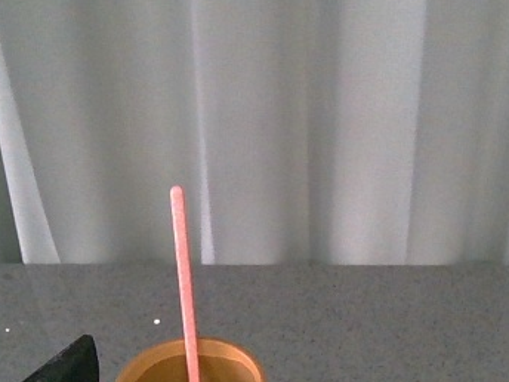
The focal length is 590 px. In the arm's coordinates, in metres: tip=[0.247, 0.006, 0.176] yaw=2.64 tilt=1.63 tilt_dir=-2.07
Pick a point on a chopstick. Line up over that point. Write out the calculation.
Chopstick: at (187, 304)
Spot straight below the gripper: below the picture
Offset right in the picture ≈ -0.064 m
Offset up in the picture ≈ 0.190 m
Picture right, in the arm's axes = (cos(yaw), sin(yaw)) = (cos(2.64), sin(2.64)) = (-0.877, 0.481)
Picture up, in the arm's axes = (-sin(yaw), cos(yaw)) = (-0.481, -0.877)
Move = offset right · picture right + offset up · picture up = -0.064 · (-0.877, 0.481) + 0.190 · (-0.481, -0.877) = (-0.035, -0.197) m
New position = tip + move = (0.247, 0.006) + (-0.035, -0.197) = (0.212, -0.191) m
Length of the move = √((-0.035)² + (-0.197)²) = 0.200 m
Lined up before the move (within 0.02 m)? 0.200 ≥ 0.02, so no
